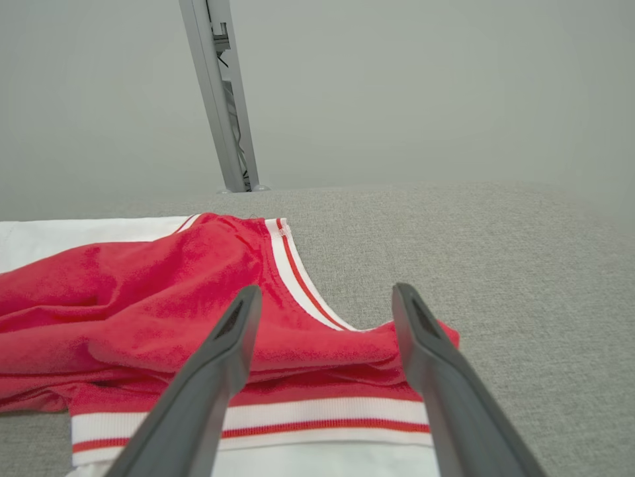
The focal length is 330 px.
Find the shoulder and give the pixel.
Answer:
[361, 351]

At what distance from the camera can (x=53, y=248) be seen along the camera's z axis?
0.219m

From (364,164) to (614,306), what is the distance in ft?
1.484

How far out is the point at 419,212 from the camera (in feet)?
0.975

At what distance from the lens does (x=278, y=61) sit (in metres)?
0.497

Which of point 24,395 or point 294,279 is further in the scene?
point 294,279

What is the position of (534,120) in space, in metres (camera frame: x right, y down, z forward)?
(0.376, -0.205, 0.556)

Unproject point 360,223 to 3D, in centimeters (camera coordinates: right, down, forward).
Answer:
(3.6, -1.3, 28.0)

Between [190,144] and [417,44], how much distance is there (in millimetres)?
396

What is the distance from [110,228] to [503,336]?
0.270m

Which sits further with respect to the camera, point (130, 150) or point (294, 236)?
point (130, 150)

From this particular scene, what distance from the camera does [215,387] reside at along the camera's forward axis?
0.240 feet

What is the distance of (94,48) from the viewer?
46.5 cm

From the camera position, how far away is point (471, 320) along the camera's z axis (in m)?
0.189

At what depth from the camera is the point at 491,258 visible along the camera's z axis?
23.7 cm

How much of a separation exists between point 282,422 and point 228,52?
1.680ft

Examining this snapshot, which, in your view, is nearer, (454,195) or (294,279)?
(294,279)

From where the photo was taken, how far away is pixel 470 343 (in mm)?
177
